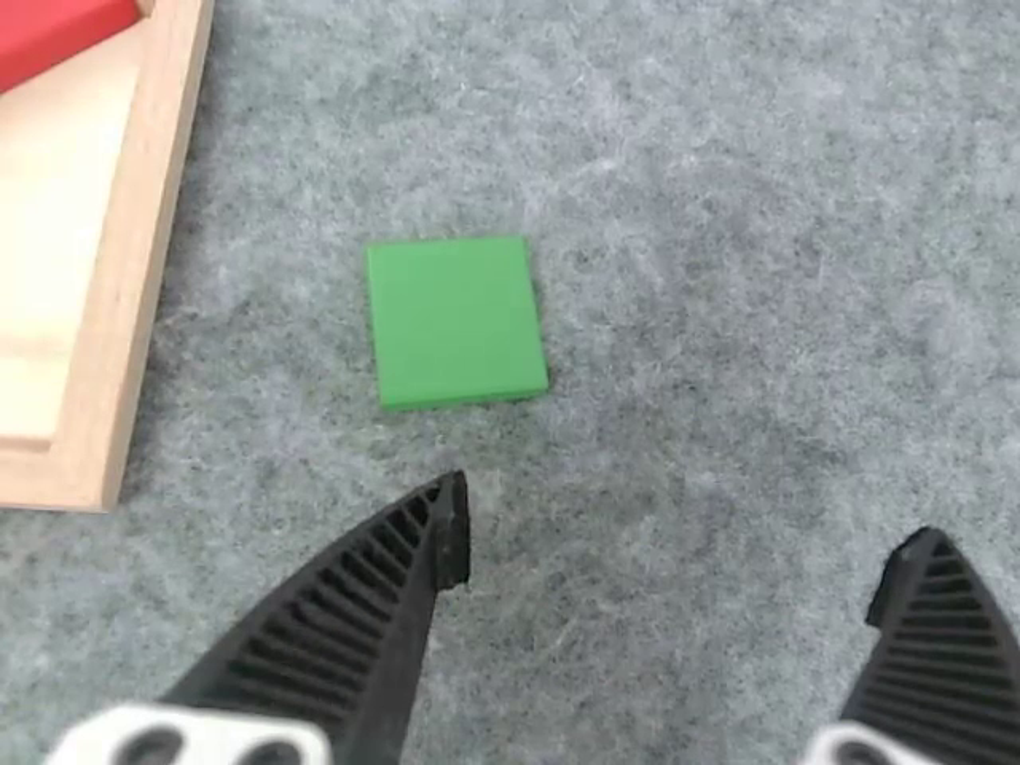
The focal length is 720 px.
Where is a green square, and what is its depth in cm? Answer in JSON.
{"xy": [455, 319], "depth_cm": 15.6}
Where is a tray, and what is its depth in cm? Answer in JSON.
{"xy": [101, 319], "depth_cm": 14.4}
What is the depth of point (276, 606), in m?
0.090
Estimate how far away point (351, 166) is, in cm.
16.9
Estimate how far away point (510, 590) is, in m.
0.151
